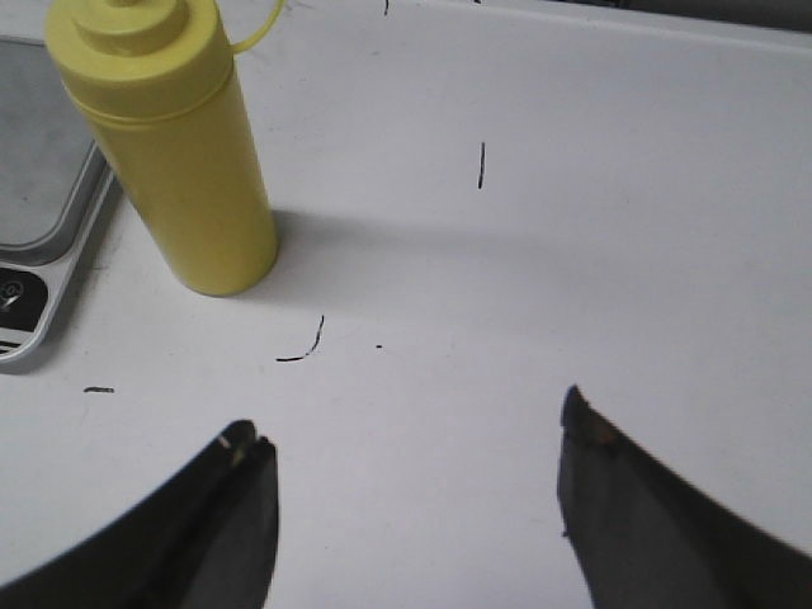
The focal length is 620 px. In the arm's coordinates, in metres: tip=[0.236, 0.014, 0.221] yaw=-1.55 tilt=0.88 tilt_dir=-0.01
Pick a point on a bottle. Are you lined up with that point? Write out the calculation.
Bottle: at (145, 66)
Spot straight below the gripper: (404, 576)
Offset right in the picture ≈ -0.089 m
Offset up in the picture ≈ 0.146 m
Picture right, in the arm's axes = (cos(yaw), sin(yaw)) = (cos(-1.55), sin(-1.55)) = (0.021, -1.000)
Picture up, in the arm's axes = (-sin(yaw), cos(yaw)) = (1.000, 0.021)
Move = offset right * picture right + offset up * picture up = -0.089 * (0.021, -1.000) + 0.146 * (1.000, 0.021) = (0.144, 0.092) m
New position = tip + move = (0.236, 0.014) + (0.144, 0.092) = (0.380, 0.106) m
Distance to move = sqrt(0.144^2 + 0.092^2) = 0.171 m
Lined up (within 0.02 m)? 0.171 >= 0.02, so no
